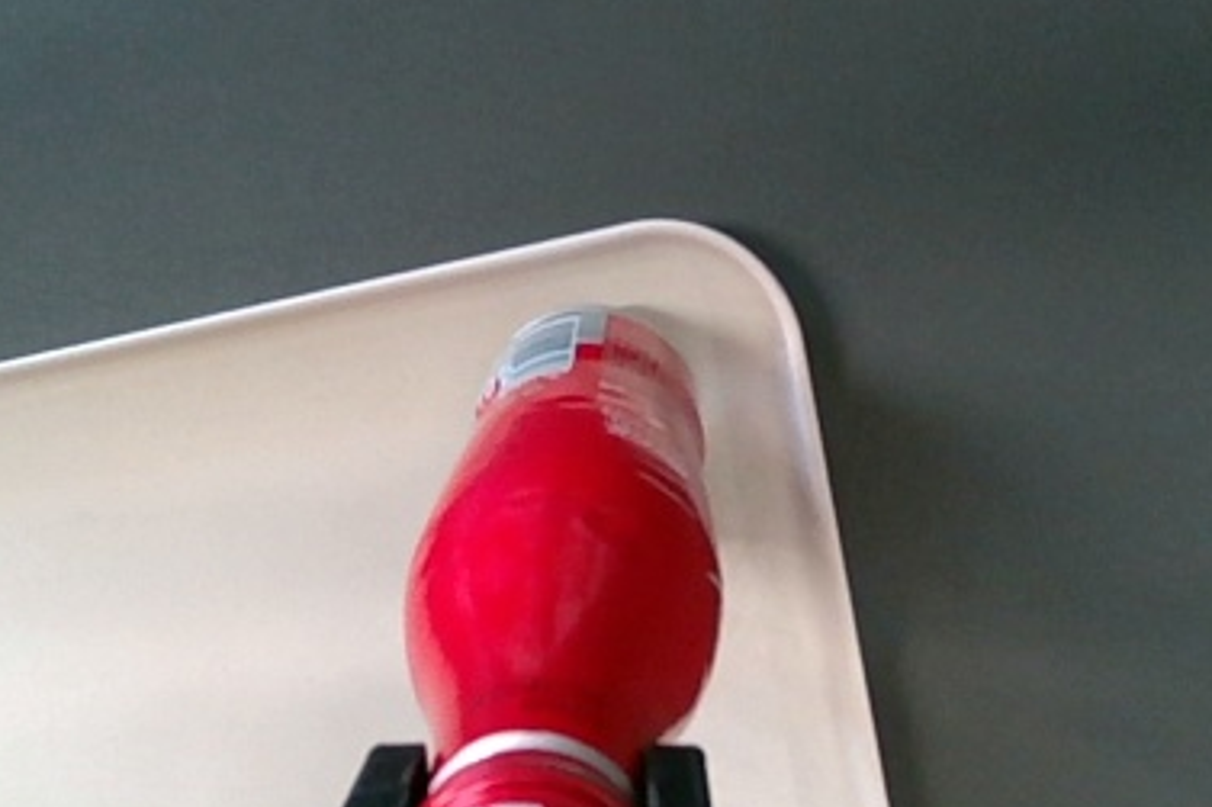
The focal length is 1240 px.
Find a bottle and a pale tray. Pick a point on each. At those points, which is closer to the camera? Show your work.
Bottle: at (564, 580), depth ≈ 15.7 cm
Pale tray: at (36, 580), depth ≈ 34.6 cm
Compare the depths: 15.7 < 34.6
Closer: bottle
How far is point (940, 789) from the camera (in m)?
0.290
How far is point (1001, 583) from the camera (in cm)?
28.3
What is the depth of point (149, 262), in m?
0.330
